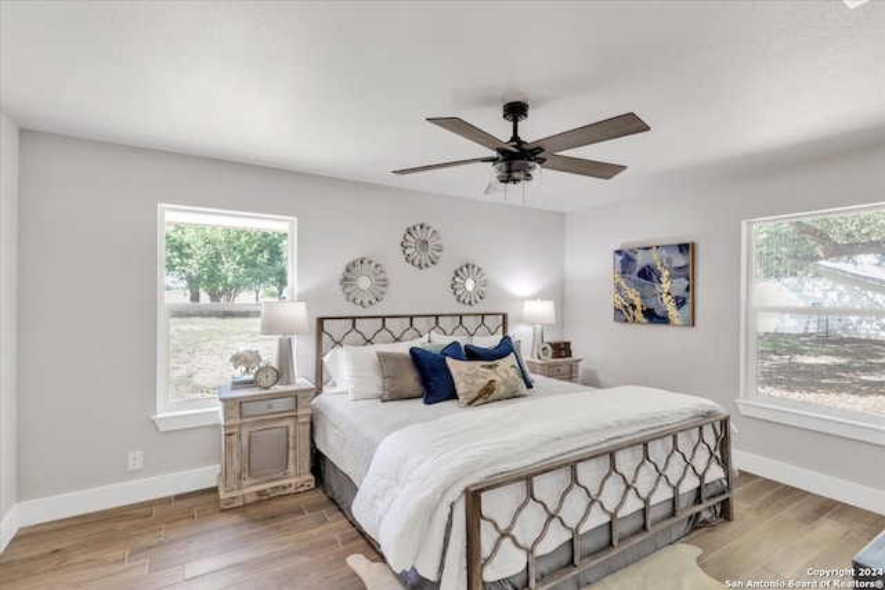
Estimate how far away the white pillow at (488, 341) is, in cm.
389.8
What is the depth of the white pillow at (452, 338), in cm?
381.8
